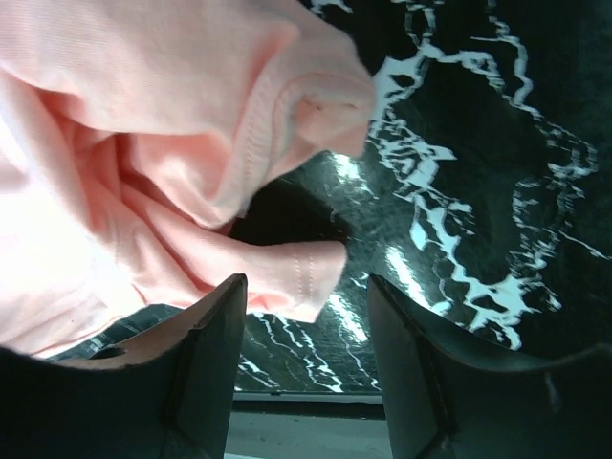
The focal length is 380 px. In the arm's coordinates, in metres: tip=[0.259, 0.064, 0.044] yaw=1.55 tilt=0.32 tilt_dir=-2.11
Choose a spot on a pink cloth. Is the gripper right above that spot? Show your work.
Pink cloth: pixel (151, 112)
Going straight down, the gripper lands at: (328, 223)
Gap right in the image ~ -0.048 m
Gap up in the image ~ 0.066 m
Image right, in the arm's axes = (cos(yaw), sin(yaw)) = (cos(1.55), sin(1.55)) = (0.021, 1.000)
Image up, in the arm's axes = (-sin(yaw), cos(yaw)) = (-1.000, 0.021)
Move = gap right * image right + gap up * image up = -0.048 * (0.021, 1.000) + 0.066 * (-1.000, 0.021) = (-0.067, -0.047) m
Target = tip + move = (0.259, 0.064) + (-0.067, -0.047) = (0.192, 0.017) m
Distance to move = sqrt((-0.067)**2 + (-0.047)**2) = 0.082 m
Lined up (within 0.02 m)? 0.082 >= 0.02, so no
